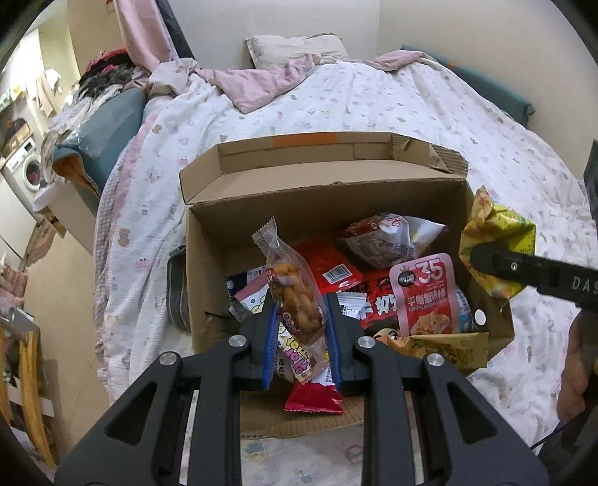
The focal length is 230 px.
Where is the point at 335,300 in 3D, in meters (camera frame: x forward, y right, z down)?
(0.106, 0.016, 0.029)

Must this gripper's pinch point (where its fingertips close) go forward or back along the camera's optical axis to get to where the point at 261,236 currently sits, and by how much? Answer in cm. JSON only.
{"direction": "back", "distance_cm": 2.0}

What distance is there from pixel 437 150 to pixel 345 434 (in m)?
0.353

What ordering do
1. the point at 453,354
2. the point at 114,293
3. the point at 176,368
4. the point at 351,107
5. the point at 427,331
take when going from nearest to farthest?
the point at 176,368 → the point at 453,354 → the point at 427,331 → the point at 114,293 → the point at 351,107

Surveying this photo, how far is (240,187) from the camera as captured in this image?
20.4 centimetres

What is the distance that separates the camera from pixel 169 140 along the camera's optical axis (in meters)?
0.391

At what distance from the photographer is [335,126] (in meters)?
0.493

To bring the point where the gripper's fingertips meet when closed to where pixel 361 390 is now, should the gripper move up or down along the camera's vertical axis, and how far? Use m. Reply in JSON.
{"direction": "down", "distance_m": 0.017}

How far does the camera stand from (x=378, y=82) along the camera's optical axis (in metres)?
0.699

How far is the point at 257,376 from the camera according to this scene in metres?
0.066

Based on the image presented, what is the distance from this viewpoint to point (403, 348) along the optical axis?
153 mm

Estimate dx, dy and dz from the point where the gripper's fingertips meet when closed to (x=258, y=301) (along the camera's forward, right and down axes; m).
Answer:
(0.049, -0.034, 0.015)

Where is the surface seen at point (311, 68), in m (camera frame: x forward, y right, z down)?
(0.682, 0.040, -0.638)

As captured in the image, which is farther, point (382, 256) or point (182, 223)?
point (182, 223)

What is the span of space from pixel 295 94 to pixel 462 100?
0.705m

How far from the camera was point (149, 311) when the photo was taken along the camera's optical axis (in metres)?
0.249

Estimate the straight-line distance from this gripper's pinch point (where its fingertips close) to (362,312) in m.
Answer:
0.082

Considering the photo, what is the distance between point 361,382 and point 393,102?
0.755 m

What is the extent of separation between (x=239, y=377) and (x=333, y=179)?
168 millimetres

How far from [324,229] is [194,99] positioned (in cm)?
52.5

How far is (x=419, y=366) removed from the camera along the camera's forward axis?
0.065 meters

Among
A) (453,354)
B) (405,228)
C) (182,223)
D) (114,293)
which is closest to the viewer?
(453,354)

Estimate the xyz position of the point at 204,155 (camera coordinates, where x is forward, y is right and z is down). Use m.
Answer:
(0.242, -0.113, -0.099)

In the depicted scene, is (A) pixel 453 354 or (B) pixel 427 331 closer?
(A) pixel 453 354

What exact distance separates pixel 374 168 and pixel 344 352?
21.6 cm

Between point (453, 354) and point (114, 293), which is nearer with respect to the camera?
point (453, 354)

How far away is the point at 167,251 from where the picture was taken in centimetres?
30.4
